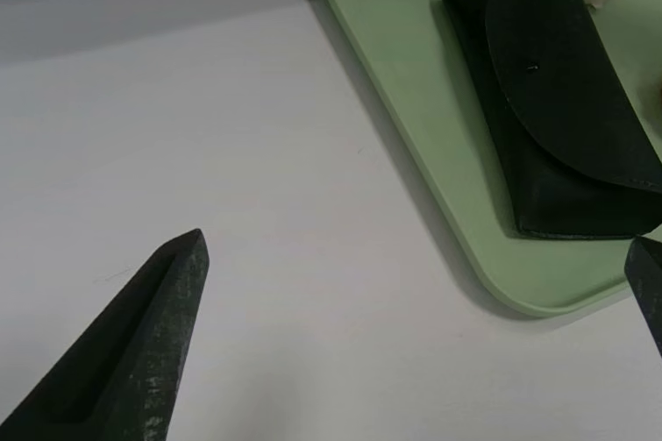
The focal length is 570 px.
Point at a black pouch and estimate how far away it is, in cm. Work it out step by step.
Location: (580, 162)
Endpoints: (491, 134), (616, 77)
Size in pixels = sqrt((616 - 491)**2 + (134 - 77)**2) = 137 px
Real size ~ 6.7 cm
Depth = focal length * real size / size in pixels = 570 * 6.7 / 137 = 27.9 cm
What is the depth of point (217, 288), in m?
0.25
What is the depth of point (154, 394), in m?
0.09
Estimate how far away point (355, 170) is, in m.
0.28
